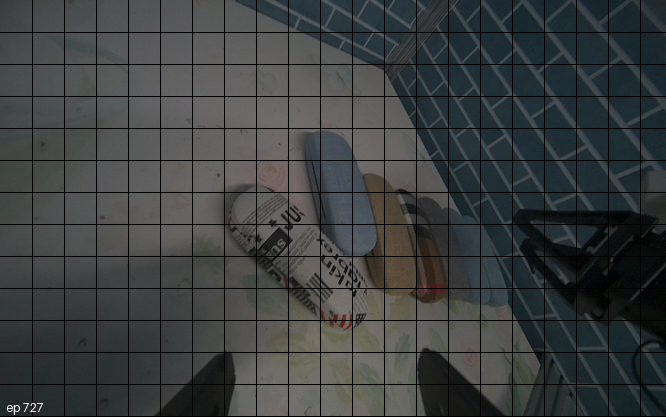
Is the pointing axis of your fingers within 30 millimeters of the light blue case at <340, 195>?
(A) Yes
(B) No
A
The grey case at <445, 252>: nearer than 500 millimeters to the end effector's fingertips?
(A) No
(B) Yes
B
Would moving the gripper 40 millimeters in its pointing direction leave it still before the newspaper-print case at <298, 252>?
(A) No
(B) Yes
B
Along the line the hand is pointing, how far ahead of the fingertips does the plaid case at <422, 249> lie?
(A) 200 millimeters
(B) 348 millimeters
A
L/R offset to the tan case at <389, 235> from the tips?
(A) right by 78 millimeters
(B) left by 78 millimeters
A
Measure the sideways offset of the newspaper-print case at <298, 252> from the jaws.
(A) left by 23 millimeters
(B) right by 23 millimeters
A
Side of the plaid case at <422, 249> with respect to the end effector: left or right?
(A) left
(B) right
B
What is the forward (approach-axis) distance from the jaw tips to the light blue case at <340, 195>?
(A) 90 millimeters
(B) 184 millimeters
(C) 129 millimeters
B
